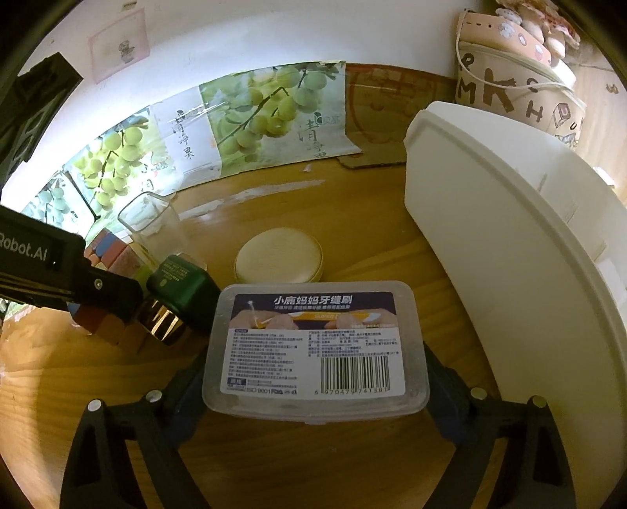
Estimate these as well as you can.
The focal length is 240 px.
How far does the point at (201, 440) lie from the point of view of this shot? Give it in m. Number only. 0.094
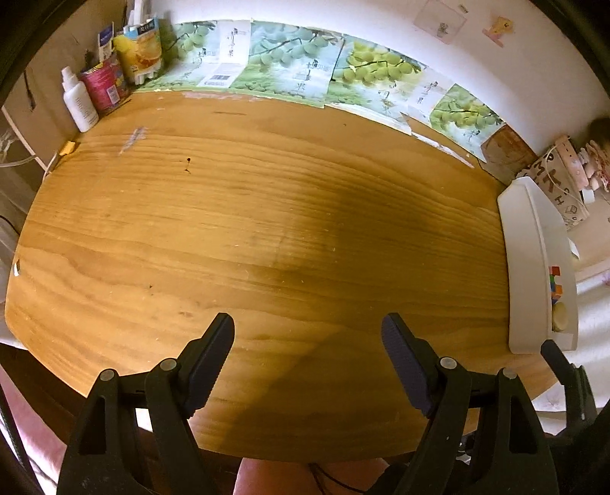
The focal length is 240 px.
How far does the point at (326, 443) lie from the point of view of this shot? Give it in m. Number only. 0.169
